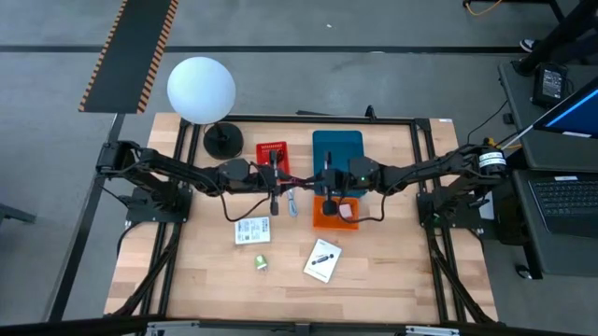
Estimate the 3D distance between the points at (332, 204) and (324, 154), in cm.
14.6
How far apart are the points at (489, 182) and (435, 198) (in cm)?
24.1
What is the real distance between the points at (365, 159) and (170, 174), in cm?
49.6
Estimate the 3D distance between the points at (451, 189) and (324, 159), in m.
0.377
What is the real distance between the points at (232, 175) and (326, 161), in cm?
27.5
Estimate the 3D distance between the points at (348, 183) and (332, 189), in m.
0.072
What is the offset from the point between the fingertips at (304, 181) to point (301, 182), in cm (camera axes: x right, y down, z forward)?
-0.8, 0.2, -0.8
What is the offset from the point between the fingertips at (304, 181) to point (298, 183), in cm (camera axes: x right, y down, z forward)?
-1.6, 0.5, -1.1
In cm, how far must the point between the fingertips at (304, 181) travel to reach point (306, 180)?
2.1
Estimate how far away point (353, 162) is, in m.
0.775
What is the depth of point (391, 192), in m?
0.818
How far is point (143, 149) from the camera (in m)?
0.706
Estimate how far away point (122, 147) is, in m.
0.707
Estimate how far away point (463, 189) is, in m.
0.804
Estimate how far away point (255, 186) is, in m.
0.812
